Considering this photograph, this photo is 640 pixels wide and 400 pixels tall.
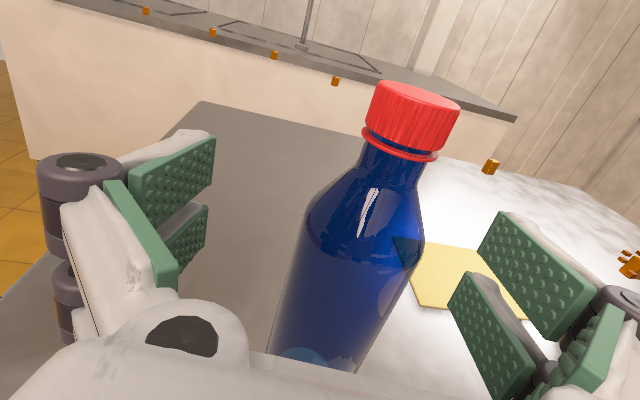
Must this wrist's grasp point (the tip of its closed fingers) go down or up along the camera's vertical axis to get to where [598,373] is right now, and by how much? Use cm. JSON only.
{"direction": "down", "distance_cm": 1.7}

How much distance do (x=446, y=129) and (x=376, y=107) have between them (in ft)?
0.096

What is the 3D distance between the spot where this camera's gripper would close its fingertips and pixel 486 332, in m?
0.064

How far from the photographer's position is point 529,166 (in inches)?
126.33

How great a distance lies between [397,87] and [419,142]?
2.5 cm

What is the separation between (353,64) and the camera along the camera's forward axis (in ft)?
5.450

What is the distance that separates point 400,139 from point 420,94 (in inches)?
0.87

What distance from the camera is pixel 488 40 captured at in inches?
99.82

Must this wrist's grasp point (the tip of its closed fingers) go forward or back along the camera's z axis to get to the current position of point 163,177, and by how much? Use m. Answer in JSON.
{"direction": "back", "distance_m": 0.044}

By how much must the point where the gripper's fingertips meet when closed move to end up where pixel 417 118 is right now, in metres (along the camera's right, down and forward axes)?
(0.027, -0.043, -0.012)

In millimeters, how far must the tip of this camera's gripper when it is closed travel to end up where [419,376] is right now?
212

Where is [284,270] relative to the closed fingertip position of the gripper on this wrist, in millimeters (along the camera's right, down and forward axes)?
(-48, 64, 202)

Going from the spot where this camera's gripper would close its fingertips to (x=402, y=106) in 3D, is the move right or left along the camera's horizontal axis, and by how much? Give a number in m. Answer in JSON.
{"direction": "right", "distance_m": 0.022}

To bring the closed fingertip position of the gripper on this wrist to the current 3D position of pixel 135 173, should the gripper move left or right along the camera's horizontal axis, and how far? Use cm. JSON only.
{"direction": "left", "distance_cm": 5.4}

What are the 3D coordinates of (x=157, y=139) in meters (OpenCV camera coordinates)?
(-0.864, -0.322, 1.634)

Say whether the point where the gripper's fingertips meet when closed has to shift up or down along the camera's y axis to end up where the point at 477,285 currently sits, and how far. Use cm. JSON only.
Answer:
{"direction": "down", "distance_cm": 2.3}

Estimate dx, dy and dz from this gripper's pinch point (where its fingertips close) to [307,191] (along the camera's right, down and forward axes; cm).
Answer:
(-2.9, -2.5, 35.7)

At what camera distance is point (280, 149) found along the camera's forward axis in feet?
1.952

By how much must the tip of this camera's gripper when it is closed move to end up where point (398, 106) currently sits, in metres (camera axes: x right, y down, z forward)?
(0.020, -0.048, -0.011)

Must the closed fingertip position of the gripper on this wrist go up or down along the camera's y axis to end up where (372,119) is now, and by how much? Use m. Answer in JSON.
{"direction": "up", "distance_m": 0.045}
